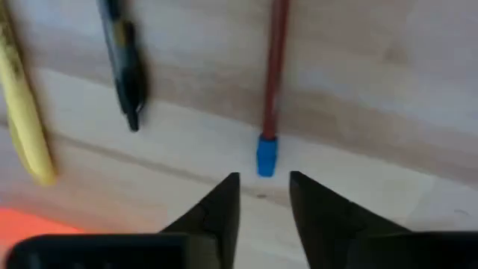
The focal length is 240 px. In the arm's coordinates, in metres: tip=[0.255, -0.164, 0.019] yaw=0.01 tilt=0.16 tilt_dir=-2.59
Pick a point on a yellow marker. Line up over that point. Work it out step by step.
Yellow marker: pixel (22, 105)
Where the gripper would land: (265, 152)
Offset right in the picture: about -0.139 m
Offset up in the picture: about 0.024 m
Picture right, in the arm's axes = (cos(yaw), sin(yaw)) = (cos(0.01), sin(0.01)) = (1.000, 0.010)
Picture up, in the arm's axes = (-sin(yaw), cos(yaw)) = (-0.010, 1.000)
Move = offset right * picture right + offset up * picture up = -0.139 * (1.000, 0.010) + 0.024 * (-0.010, 1.000) = (-0.139, 0.023) m
New position = tip + move = (0.255, -0.164) + (-0.139, 0.023) = (0.116, -0.141) m
Length of the move = sqrt((-0.139)^2 + 0.023^2) = 0.141 m
Lined up to begin with (within 0.02 m)? 0.141 >= 0.02, so no
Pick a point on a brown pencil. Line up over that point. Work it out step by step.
Brown pencil: pixel (276, 71)
Where the gripper would land: (265, 152)
Offset right in the picture: about 0.003 m
Offset up in the picture: about 0.044 m
Picture right, in the arm's axes = (cos(yaw), sin(yaw)) = (cos(0.01), sin(0.01)) = (1.000, 0.010)
Picture up, in the arm's axes = (-sin(yaw), cos(yaw)) = (-0.010, 1.000)
Move = offset right * picture right + offset up * picture up = 0.003 * (1.000, 0.010) + 0.044 * (-0.010, 1.000) = (0.003, 0.044) m
New position = tip + move = (0.255, -0.164) + (0.003, 0.044) = (0.258, -0.120) m
Length of the move = sqrt(0.003^2 + 0.044^2) = 0.044 m
Lined up to begin with (within 0.02 m)? 0.044 >= 0.02, so no
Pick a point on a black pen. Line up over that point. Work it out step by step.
Black pen: pixel (123, 63)
Where the gripper would land: (265, 152)
Offset right in the picture: about -0.071 m
Offset up in the picture: about 0.048 m
Picture right, in the arm's axes = (cos(yaw), sin(yaw)) = (cos(0.01), sin(0.01)) = (1.000, 0.010)
Picture up, in the arm's axes = (-sin(yaw), cos(yaw)) = (-0.010, 1.000)
Move = offset right * picture right + offset up * picture up = -0.071 * (1.000, 0.010) + 0.048 * (-0.010, 1.000) = (-0.071, 0.047) m
New position = tip + move = (0.255, -0.164) + (-0.071, 0.047) = (0.184, -0.117) m
Length of the move = sqrt((-0.071)^2 + 0.047^2) = 0.085 m
Lined up to begin with (within 0.02 m)? 0.085 >= 0.02, so no
